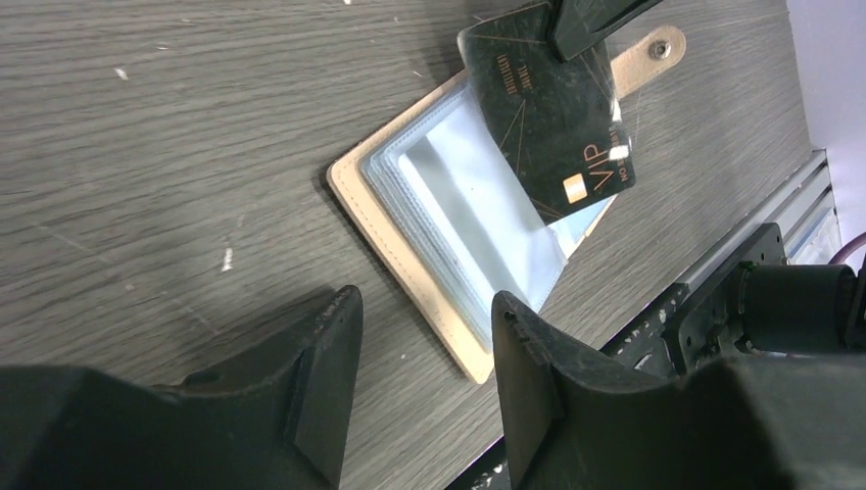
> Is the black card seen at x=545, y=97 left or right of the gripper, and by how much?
0.046 m to the right
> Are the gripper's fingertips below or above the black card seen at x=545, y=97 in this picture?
below
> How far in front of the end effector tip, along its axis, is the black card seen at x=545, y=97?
0.073 m
